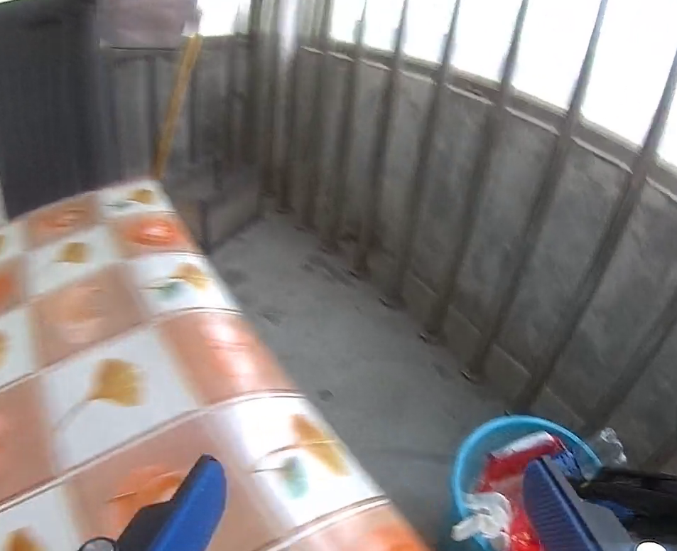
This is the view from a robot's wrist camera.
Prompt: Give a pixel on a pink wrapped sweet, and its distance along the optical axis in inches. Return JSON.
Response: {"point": null, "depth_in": null}

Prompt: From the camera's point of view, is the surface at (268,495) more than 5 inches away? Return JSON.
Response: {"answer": true}

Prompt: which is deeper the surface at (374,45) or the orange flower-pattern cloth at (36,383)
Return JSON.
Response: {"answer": "surface at (374,45)"}

